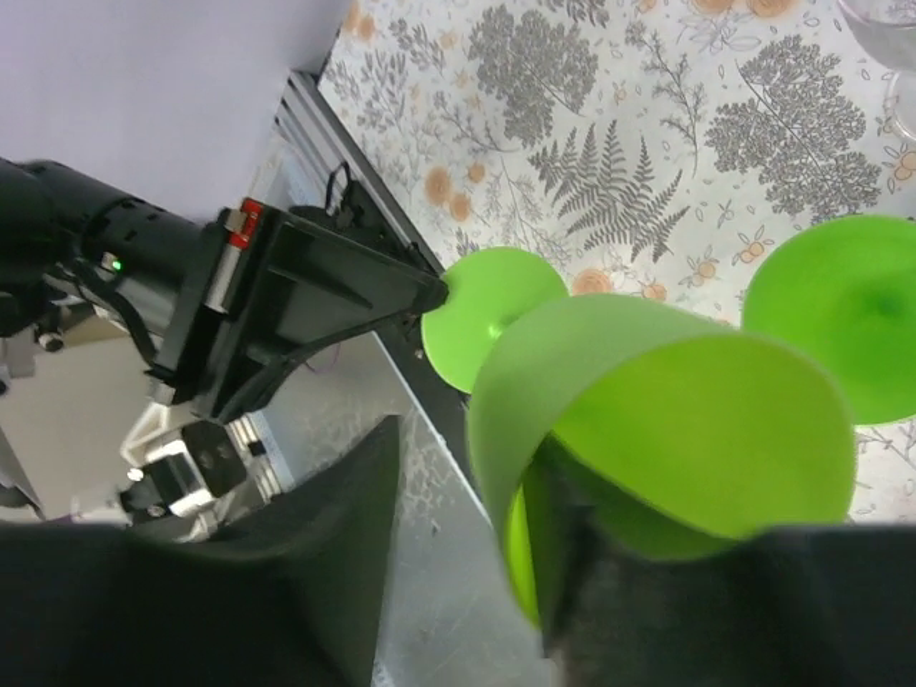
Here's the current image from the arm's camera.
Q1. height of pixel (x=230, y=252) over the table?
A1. Its height is 32.3cm.

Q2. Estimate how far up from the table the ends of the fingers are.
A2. The tips are 32.7cm up.

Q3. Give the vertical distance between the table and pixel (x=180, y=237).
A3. It's 33.0cm up.

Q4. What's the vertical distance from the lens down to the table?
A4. The camera is at 43.1cm.

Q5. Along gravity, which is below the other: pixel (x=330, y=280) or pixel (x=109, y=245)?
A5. It's pixel (x=330, y=280).

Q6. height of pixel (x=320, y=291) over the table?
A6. It's 29.1cm up.

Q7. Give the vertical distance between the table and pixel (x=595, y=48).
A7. It's 0.0cm up.

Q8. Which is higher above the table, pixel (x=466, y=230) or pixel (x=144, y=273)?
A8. Pixel (x=144, y=273) is higher.

